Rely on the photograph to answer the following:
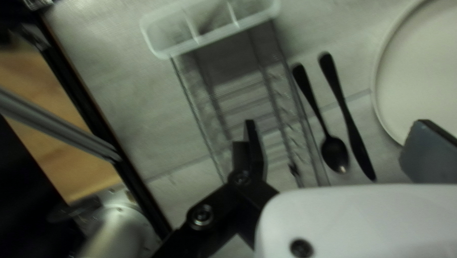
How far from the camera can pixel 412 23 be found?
37.8 centimetres

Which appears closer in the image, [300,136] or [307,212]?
[307,212]

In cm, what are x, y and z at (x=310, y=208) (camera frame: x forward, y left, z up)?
(7.6, -2.5, -2.4)

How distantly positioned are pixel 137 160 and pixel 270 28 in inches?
12.25

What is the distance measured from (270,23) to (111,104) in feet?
0.925

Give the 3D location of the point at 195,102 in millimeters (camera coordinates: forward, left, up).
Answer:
(419, 48, 40)

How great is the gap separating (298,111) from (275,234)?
1.215 feet

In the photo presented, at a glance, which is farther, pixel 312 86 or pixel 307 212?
pixel 312 86

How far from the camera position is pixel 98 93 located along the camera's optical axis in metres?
0.416

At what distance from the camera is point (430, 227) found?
7.0 cm

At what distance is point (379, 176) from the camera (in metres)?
0.457

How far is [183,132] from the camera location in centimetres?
43.5

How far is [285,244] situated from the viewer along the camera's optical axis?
6.9 cm

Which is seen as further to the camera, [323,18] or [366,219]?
[323,18]

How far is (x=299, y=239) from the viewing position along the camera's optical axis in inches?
2.76

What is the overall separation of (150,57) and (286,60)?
211 millimetres

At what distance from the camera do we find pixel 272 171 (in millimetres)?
456
